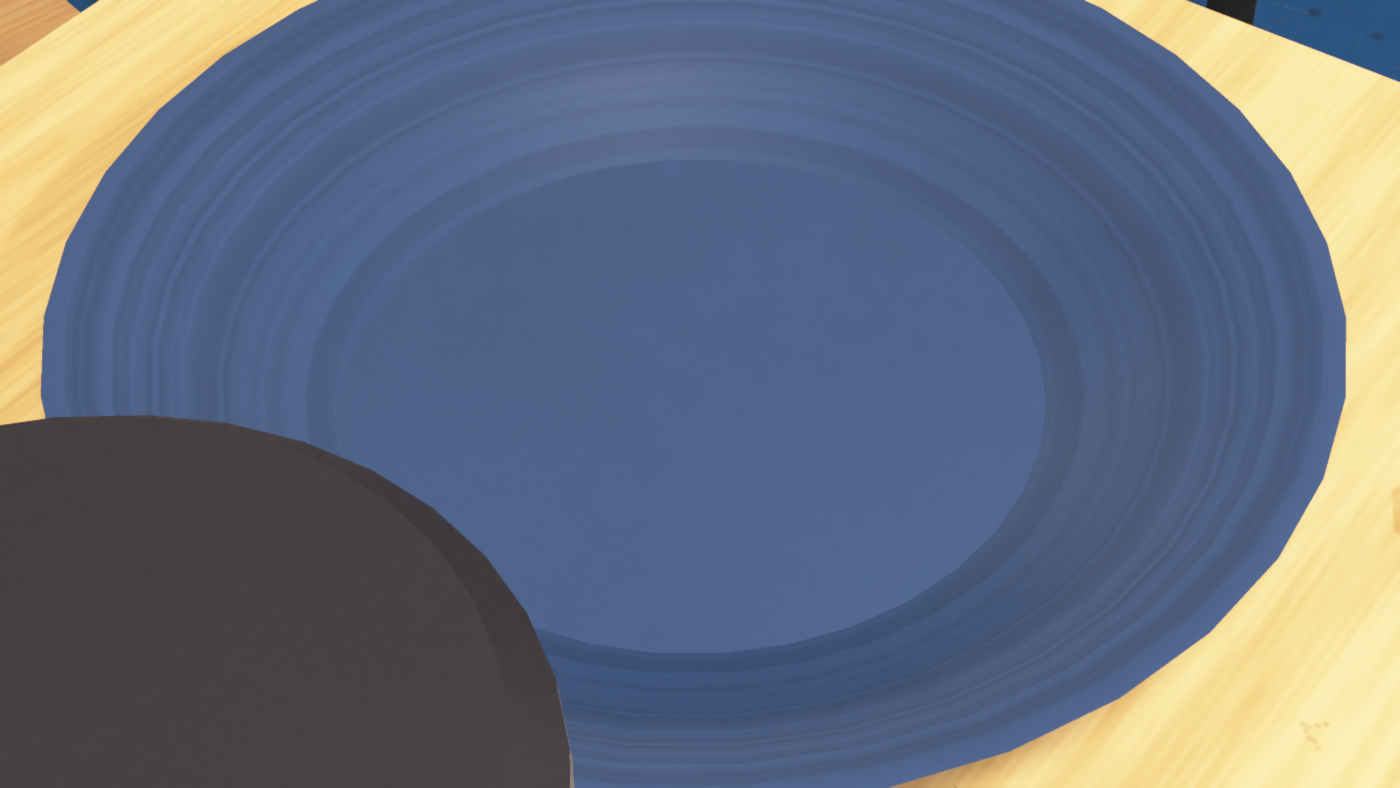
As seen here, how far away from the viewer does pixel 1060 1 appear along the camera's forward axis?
14.58 inches

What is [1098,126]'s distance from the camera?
36.0 cm

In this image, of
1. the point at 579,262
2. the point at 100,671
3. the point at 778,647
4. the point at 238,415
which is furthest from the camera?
the point at 579,262

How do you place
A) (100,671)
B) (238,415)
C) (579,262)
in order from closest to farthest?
(100,671)
(238,415)
(579,262)

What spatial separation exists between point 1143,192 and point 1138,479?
0.174ft

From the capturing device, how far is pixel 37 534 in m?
0.179

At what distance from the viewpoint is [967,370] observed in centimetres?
34.2

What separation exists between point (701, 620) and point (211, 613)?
0.142 meters

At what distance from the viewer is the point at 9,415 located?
0.343 meters

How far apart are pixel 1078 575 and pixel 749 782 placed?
2.28 inches

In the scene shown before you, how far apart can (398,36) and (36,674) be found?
0.710 feet

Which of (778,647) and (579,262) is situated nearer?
(778,647)

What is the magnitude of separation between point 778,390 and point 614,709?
0.065 metres

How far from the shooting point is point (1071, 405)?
1.097 ft

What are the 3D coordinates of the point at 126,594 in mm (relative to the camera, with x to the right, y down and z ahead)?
(-41, 14, 175)

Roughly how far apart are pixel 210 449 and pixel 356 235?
17.5cm

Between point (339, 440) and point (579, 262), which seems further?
point (579, 262)

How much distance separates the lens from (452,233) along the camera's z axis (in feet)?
1.193

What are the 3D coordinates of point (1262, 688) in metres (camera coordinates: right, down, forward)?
(0.070, 0.037, 0.307)

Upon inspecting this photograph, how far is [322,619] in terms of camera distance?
0.568 ft

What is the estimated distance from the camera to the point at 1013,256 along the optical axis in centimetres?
35.6

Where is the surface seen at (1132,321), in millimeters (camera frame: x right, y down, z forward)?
(60, -10, 340)

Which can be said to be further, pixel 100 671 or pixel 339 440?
pixel 339 440
